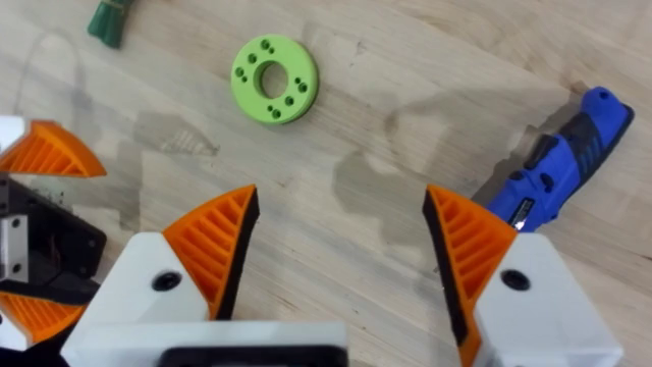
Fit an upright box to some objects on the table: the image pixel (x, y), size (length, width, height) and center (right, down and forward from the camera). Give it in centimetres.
- blue utility knife: [559, 164], [13.6, 5.0, 4.2], [20.8, -2.0, 33.4] cm
- green plastic ring: [248, 67], [8.8, 8.6, 2.2], [-5.1, -10.6, 38.5] cm

